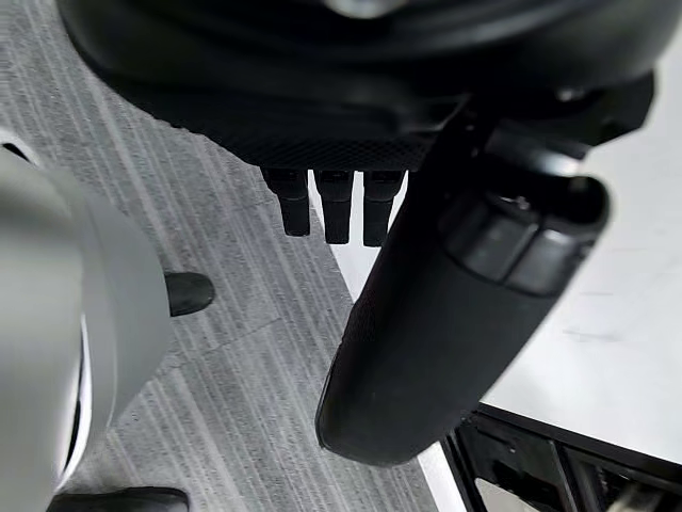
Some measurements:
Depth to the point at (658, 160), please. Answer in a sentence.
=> The estimated depth of the point at (658, 160) from the camera is 198 millimeters.
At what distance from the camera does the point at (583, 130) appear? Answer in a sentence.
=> Relative to the camera, the point at (583, 130) sits at a depth of 44 millimeters.
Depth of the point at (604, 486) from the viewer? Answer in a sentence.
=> From the viewpoint of this photo, the point at (604, 486) is 318 millimeters away.
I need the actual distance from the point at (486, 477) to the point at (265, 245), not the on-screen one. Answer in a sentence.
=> The point at (486, 477) and the point at (265, 245) are 534 millimeters apart.
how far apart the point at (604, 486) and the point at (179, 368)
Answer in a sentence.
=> The point at (604, 486) and the point at (179, 368) are 578 millimeters apart.
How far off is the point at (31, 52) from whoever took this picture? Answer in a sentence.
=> The distance from the camera to the point at (31, 52) is 468 millimeters.
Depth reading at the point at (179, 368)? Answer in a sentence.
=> The distance between the lens and the point at (179, 368) is 515 millimeters.
